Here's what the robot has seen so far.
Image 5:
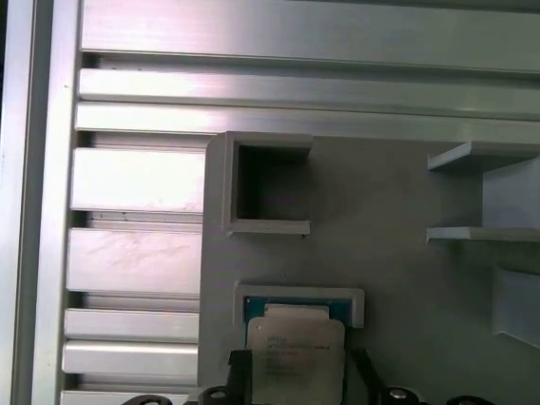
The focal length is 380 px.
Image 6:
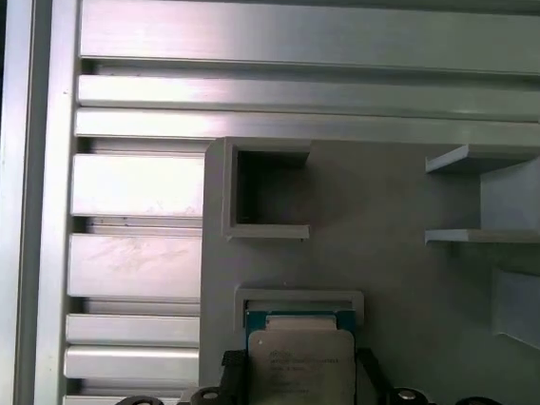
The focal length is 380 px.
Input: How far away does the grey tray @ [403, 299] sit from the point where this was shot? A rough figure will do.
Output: The distance between the camera and the grey tray @ [403, 299] comes out to 7 inches.
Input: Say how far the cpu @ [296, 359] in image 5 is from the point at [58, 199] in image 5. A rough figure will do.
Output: The vector from the cpu @ [296, 359] in image 5 to the point at [58, 199] in image 5 has a length of 5 inches.
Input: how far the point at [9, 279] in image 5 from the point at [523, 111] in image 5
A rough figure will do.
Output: The 3D distance between the point at [9, 279] in image 5 and the point at [523, 111] in image 5 comes to 11 inches.
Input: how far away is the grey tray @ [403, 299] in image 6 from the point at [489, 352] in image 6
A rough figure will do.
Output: The straight-line distance between the point at [489, 352] in image 6 and the grey tray @ [403, 299] in image 6 is 2 inches.
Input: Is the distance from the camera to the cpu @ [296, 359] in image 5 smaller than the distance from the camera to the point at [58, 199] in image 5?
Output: yes
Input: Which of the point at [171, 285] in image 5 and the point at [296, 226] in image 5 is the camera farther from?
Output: Depth comparison of the point at [171, 285] in image 5 and the point at [296, 226] in image 5: the farther is the point at [171, 285] in image 5.
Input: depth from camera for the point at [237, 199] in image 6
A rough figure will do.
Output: The distance between the camera and the point at [237, 199] in image 6 comes out to 6 inches.
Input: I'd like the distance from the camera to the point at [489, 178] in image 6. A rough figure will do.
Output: The point at [489, 178] in image 6 has a depth from the camera of 7 inches.
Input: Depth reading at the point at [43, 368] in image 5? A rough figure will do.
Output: Measured from the camera, the point at [43, 368] in image 5 is 7 inches away.
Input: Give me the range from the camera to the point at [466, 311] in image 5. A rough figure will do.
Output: The distance between the camera and the point at [466, 311] in image 5 comes out to 7 inches.
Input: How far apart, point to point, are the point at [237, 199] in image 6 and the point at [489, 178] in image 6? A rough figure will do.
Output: The distance separating the point at [237, 199] in image 6 and the point at [489, 178] in image 6 is roughly 5 inches.
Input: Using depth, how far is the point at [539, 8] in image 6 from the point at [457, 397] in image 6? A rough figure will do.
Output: The Euclidean distance from the point at [539, 8] in image 6 to the point at [457, 397] in image 6 measures 8 inches.
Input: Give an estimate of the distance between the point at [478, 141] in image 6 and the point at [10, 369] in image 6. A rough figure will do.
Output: The segment joining the point at [478, 141] in image 6 and the point at [10, 369] in image 6 has a length of 10 inches.
